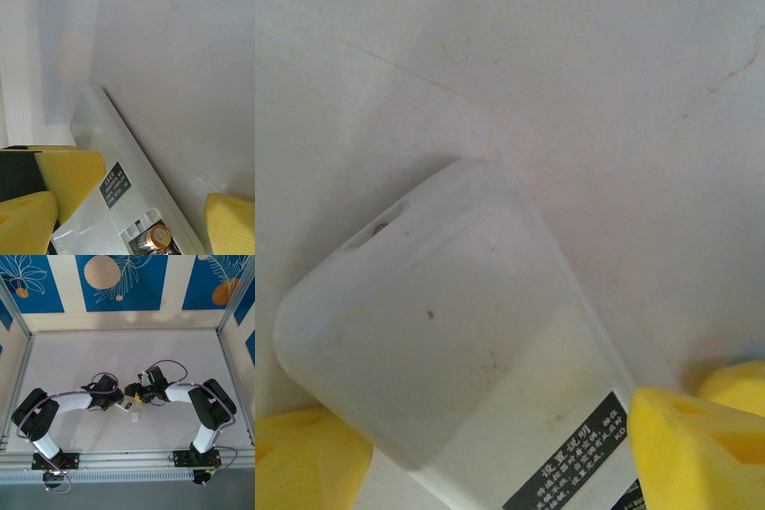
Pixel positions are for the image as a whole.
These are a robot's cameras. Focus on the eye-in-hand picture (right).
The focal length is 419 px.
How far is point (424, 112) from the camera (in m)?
0.081
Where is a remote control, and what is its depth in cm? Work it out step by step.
Position in the image: (463, 362)
Edges: (381, 450), (583, 293)
Size in the image = sqrt((583 - 381)^2 + (450 - 293)^2) = 256 px
Physical size ≈ 5.0 cm
Depth = focal length * physical size / size in the image = 419 * 5.0 / 256 = 8.2 cm
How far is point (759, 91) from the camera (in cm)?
12.8
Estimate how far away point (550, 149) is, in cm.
9.7
